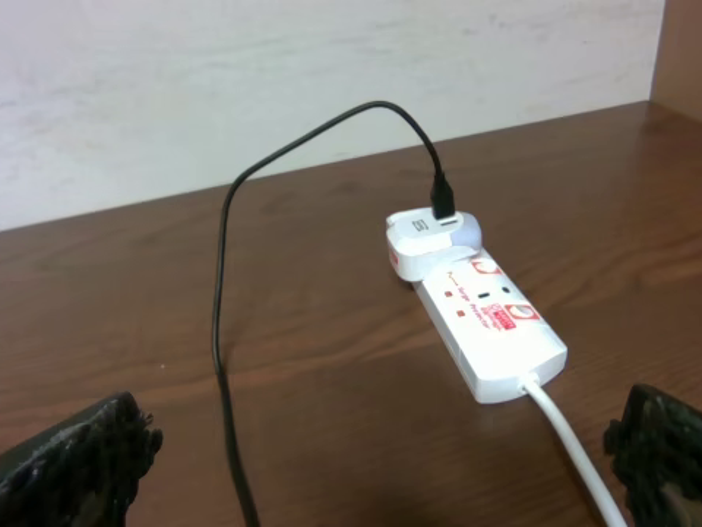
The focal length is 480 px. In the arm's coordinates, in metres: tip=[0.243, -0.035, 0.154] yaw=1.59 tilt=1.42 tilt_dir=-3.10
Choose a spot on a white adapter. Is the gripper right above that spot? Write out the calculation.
White adapter: pixel (429, 242)
Spot straight below the gripper: below the image
Offset right in the image ~ 0.028 m
Offset up in the image ~ 0.237 m
Image right, in the arm's axes = (cos(yaw), sin(yaw)) = (cos(1.59), sin(1.59)) = (-0.019, 1.000)
Image up, in the arm's axes = (-sin(yaw), cos(yaw)) = (-1.000, -0.019)
Move = offset right * image right + offset up * image up = 0.028 * (-0.019, 1.000) + 0.237 * (-1.000, -0.019) = (-0.238, 0.023) m
New position = tip + move = (0.243, -0.035) + (-0.238, 0.023) = (0.005, -0.012) m
Distance to move = sqrt((-0.238)**2 + 0.023**2) = 0.239 m
Lined up (within 0.02 m)? 0.239 >= 0.02, so no
